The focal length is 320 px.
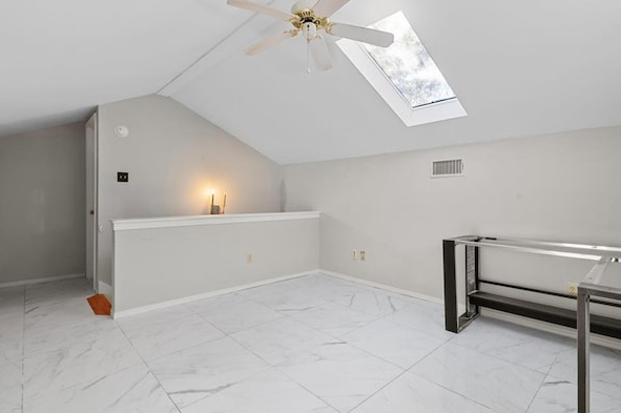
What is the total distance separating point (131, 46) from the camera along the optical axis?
244 cm

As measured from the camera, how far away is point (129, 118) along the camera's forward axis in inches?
164

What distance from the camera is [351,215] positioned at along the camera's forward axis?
4.51 m

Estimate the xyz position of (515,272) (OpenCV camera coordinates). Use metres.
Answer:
(1.91, 0.62, 3.00)

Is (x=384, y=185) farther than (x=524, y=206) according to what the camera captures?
Yes

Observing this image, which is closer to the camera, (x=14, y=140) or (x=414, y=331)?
(x=414, y=331)

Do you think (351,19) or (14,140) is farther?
(14,140)

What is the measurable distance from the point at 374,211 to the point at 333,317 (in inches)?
63.0

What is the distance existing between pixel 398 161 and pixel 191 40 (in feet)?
8.38

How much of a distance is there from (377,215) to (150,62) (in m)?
3.02

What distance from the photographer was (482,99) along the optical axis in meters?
2.73

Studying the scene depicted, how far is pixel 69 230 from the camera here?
184 inches

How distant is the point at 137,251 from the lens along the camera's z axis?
130 inches

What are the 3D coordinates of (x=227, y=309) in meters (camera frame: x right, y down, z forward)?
(-0.88, 1.09, 3.38)

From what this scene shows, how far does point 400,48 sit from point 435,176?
139 centimetres

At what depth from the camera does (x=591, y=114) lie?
2483mm

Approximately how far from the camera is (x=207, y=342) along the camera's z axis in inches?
103

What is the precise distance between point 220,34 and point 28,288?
161 inches

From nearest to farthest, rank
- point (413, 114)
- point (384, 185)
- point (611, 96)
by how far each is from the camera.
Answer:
point (611, 96), point (413, 114), point (384, 185)

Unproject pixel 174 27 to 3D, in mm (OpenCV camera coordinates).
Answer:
(-1002, -1320, 2372)

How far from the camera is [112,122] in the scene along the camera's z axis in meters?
4.05

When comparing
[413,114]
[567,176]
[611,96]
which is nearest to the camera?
[611,96]

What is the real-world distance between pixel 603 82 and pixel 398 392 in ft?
8.16
